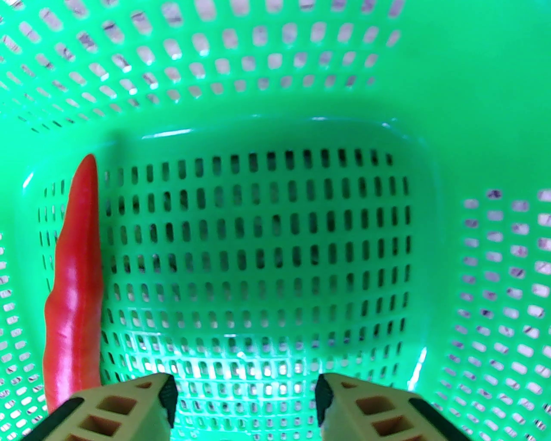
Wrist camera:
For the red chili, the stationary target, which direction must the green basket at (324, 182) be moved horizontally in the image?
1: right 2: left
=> 2
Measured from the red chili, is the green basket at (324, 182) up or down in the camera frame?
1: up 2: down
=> 1
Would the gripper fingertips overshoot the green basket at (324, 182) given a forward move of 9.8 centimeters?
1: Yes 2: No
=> 1
